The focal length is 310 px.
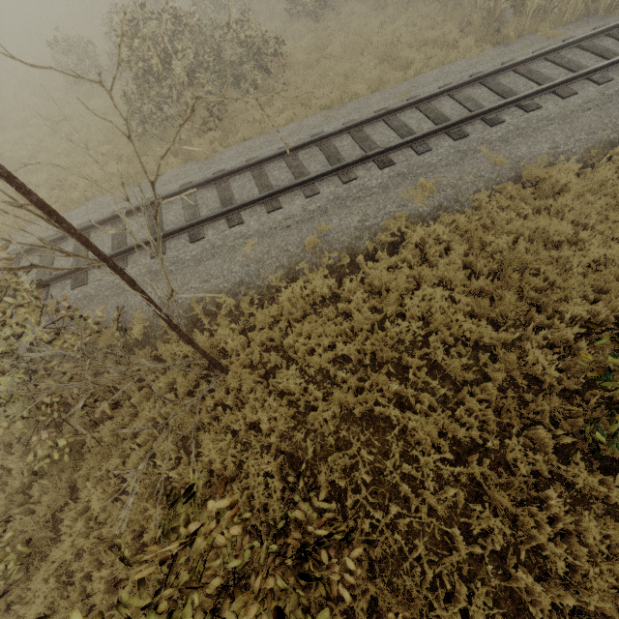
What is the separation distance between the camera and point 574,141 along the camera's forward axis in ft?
24.6

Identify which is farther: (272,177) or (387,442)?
(272,177)

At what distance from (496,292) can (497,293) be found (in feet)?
0.10

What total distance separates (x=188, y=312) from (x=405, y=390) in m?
4.98

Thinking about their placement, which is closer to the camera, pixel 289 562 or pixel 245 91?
pixel 289 562

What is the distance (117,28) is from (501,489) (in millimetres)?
20227

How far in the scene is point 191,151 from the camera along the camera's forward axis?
416 inches

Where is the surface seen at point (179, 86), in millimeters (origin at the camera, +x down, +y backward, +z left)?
(-7091, -9844, 4137)

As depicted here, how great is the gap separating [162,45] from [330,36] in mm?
8130

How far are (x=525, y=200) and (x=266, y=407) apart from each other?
7.26 meters

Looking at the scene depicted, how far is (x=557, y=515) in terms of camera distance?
4.35m

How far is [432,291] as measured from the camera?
19.6 ft

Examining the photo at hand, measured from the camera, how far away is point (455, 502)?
4.77 metres

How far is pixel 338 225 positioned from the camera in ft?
24.3

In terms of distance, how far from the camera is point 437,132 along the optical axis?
815 cm

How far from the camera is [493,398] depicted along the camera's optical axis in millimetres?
5160

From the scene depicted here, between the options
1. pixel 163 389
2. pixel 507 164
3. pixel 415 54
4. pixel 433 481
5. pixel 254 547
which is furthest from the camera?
pixel 415 54

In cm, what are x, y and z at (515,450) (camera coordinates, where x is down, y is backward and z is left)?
(204, -450, -300)

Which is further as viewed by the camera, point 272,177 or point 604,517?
point 272,177

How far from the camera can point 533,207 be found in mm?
7031

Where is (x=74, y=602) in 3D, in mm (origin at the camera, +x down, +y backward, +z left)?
(4490, -4750, 3600)

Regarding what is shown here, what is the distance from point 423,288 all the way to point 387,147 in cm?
427

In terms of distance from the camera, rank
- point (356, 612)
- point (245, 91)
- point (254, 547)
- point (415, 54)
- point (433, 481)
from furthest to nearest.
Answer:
point (245, 91)
point (415, 54)
point (433, 481)
point (356, 612)
point (254, 547)
